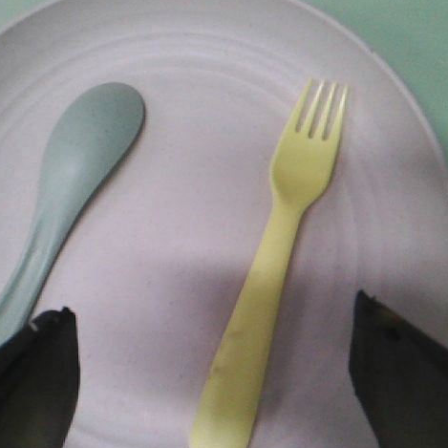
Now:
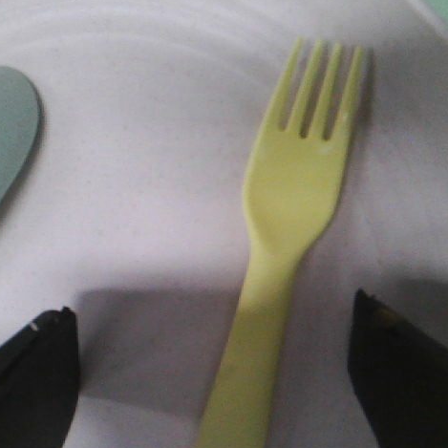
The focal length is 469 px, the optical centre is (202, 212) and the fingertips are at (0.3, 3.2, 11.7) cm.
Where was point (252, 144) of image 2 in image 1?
[278, 139]
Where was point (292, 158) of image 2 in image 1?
[303, 149]
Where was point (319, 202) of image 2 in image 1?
[319, 175]
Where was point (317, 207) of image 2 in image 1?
[316, 179]
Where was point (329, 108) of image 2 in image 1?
[327, 121]
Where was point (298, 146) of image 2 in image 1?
[307, 142]
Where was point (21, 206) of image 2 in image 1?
[126, 169]
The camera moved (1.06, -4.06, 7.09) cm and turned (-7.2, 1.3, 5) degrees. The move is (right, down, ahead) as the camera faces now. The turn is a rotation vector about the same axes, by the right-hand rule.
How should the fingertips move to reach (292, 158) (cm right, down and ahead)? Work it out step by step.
In image 1: (303, 149)
Lens distortion: small
Corrected for the turn = (303, 149) rotated by (7.2, -1.3, -5) degrees = (286, 80)
Parallax in y = 80 − 158 = -78 px
Pixels from centre = 80 − 212 = -132 px
Depth = (focal length × move down − pixels from centre × move ahead) / parallax = (469 × (-4.06) − (-132) × 7.09) / (-78) = (-1904.14 − (-935.88)) / (-78) = -968.26 / (-78) = 12.4 cm
Right of the camera = (x − centre x) × depth / focal length = (292 − 202) × 12.4 / 469 = 2.4 cm
Down from the camera = (y − centre y) × depth / focal length = (158 − 212) × 12.4 / 469 = -1.4 cm
From the fingertips = (right, down, depth) − fingertips = (2.4, -1.4, 12.4) − (0.3, 3.2, 11.7) = (2.1, -4.6, 0.7) cm
Between the fingers? no
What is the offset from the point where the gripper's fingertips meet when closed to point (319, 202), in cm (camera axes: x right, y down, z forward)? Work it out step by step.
In image 1: (319, 175)
Lens distortion: small
Corrected for the turn = (319, 175) rotated by (7.2, -1.3, -5) degrees = (304, 105)
Parallax in y = 105 − 202 = -97 px
Pixels from centre = 105 − 212 = -107 px
Depth = (focal length × move down − pixels from centre × move ahead) / parallax = (469 × (-4.06) − (-107) × 7.09) / (-97) = (-1904.14 − (-758.63)) / (-97) = -1145.51 / (-97) = 11.8 cm
Right of the camera = (x − centre x) × depth / focal length = (319 − 202) × 11.8 / 469 = 2.9 cm
Down from the camera = (y − centre y) × depth / focal length = (202 − 212) × 11.8 / 469 = -0.3 cm
From the fingertips = (right, down, depth) − fingertips = (2.9, -0.3, 11.8) − (0.3, 3.2, 11.7) = (2.6, -3.5, 0.1) cm
Between the fingers? no
